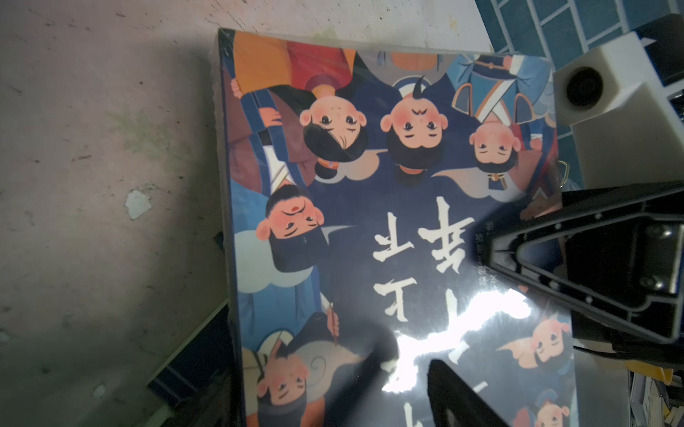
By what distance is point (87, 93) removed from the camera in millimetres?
107

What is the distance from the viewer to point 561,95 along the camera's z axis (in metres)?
0.135

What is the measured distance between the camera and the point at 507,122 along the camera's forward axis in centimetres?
13.0

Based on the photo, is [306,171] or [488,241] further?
[488,241]

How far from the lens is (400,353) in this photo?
0.344ft

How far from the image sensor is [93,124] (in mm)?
106

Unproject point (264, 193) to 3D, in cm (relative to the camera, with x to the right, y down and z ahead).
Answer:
(-2.7, -1.5, 9.5)

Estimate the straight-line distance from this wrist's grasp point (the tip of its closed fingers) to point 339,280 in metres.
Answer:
0.033

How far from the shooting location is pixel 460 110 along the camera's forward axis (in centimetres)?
12.2

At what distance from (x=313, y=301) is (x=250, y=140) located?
0.213 feet

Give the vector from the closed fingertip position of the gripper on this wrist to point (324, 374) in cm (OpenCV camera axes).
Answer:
(-0.2, 0.2, 0.2)

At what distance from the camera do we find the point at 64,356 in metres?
0.092

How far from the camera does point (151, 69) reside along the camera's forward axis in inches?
4.78

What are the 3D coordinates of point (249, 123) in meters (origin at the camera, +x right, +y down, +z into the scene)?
(-0.033, -0.041, 0.095)

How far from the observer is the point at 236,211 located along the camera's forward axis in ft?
0.300

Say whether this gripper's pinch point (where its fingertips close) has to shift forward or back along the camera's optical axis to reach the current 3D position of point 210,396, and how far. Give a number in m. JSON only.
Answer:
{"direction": "back", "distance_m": 0.019}

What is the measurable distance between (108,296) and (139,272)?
0.013 m

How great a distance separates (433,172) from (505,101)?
0.061m

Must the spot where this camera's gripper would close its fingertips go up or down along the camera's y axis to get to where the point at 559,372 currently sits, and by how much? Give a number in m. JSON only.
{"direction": "down", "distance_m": 0.020}

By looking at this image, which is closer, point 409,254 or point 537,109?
point 409,254

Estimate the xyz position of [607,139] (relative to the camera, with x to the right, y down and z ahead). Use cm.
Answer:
(14.0, -4.5, 12.2)

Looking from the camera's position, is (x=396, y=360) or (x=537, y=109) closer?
(x=396, y=360)

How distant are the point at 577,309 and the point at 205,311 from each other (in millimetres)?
180

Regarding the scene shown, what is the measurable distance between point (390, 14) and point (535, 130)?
0.655ft

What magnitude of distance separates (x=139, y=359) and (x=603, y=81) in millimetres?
248
